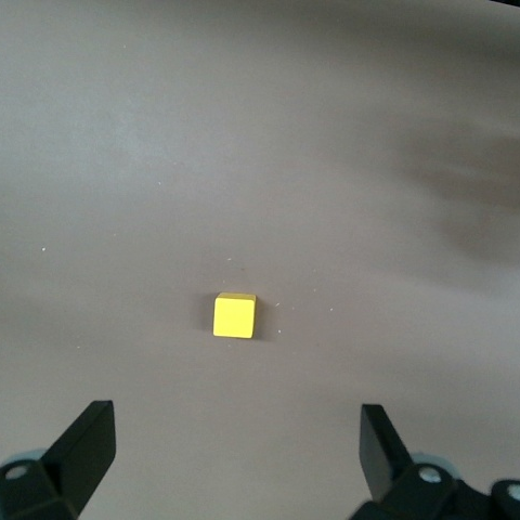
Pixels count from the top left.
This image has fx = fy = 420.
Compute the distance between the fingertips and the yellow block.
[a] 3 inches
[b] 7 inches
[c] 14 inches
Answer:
c
